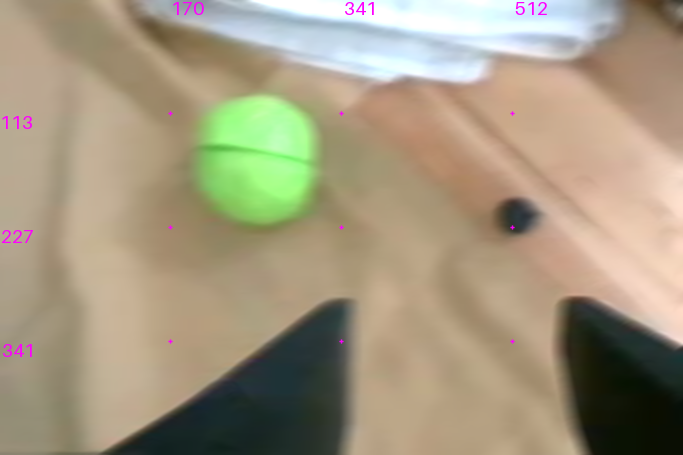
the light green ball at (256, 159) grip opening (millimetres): 46
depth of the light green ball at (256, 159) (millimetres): 244
